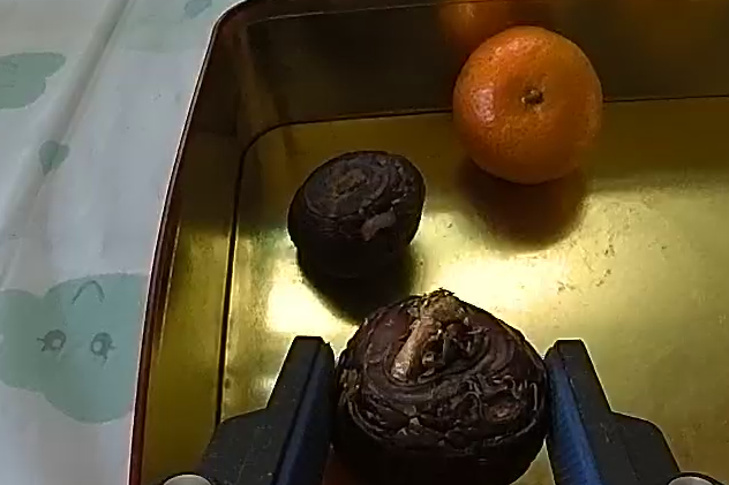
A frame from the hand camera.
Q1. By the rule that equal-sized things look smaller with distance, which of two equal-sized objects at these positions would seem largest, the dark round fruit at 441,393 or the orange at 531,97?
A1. the dark round fruit

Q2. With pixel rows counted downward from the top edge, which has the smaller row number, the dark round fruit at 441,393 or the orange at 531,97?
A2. the orange

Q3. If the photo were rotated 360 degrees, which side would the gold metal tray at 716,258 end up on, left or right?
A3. right

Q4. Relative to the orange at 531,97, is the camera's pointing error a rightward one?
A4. no

